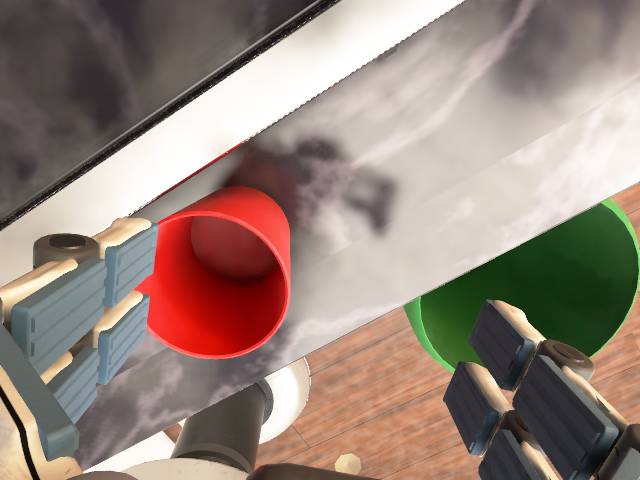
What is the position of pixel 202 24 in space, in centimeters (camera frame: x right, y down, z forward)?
(-5.7, -10.4, 18.7)

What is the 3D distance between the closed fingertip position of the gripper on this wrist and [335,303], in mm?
118

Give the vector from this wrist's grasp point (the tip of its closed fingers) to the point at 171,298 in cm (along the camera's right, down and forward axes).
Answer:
(-7.4, 0.1, 5.3)

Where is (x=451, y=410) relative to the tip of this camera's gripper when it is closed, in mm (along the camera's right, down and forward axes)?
(53, 36, 2)

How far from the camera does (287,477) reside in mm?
29

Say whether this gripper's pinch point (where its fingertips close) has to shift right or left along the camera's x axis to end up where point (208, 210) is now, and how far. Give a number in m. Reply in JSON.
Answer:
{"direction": "left", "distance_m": 0.043}

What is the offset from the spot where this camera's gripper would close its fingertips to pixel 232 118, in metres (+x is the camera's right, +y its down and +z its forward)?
(-0.039, -0.088, 0.039)

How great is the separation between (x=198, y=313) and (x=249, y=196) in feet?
0.22

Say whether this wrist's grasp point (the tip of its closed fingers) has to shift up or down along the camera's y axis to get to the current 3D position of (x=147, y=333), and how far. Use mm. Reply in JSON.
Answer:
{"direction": "down", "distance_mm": 35}

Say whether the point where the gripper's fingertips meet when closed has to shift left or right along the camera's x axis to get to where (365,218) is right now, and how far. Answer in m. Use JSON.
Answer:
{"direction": "right", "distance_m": 0.031}

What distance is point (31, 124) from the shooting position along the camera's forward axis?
0.659 feet

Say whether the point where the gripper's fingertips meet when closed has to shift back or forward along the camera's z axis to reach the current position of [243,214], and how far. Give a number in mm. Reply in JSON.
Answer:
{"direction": "forward", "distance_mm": 23}

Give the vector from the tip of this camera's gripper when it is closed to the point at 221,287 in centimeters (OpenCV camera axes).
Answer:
(-5.7, -0.1, 9.0)

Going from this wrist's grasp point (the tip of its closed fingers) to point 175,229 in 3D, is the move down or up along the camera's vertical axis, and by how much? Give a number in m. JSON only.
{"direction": "up", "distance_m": 0.035}

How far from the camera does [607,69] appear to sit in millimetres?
217

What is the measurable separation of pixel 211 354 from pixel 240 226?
0.08 metres

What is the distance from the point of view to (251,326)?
0.20m

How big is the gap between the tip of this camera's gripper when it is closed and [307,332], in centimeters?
12.9

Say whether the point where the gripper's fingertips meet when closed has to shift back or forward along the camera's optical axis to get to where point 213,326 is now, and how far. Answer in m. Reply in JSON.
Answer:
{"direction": "forward", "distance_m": 0.055}

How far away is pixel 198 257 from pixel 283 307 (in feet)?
0.30
